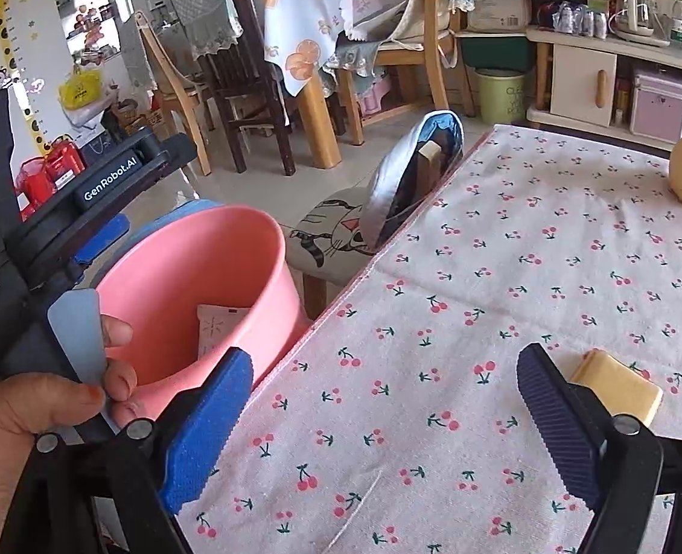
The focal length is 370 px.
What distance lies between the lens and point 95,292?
0.518 feet

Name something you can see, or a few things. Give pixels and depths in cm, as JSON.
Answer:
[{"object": "pink bucket", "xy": [193, 268], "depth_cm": 38.3}, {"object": "blue bag", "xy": [416, 166], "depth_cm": 47.2}, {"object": "tablecloth", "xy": [507, 262], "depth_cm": 27.6}, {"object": "yellow wrapped block", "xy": [621, 386], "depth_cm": 16.8}, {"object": "cat-print stool", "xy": [338, 226], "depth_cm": 69.3}]

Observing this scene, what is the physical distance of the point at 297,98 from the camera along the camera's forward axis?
49.58 inches

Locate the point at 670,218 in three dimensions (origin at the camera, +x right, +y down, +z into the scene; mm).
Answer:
(319, -52, 254)

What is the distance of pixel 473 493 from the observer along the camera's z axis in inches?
6.55

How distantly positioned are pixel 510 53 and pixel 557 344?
138.9 cm

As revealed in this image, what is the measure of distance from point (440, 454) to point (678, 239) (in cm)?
28.8

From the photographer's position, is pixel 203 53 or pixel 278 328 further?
pixel 203 53

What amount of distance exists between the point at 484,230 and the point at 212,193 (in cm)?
149.4

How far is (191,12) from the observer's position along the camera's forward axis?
3.377 feet

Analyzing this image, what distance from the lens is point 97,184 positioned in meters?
0.123

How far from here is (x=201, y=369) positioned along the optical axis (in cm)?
20.8

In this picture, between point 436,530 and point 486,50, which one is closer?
point 436,530

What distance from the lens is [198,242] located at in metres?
0.371

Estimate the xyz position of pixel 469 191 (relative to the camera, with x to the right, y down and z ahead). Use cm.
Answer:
(13.0, -8.8, 35.7)

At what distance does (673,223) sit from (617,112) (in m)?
1.135

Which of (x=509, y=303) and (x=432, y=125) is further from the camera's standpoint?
(x=432, y=125)

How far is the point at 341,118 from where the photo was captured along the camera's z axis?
1.616m
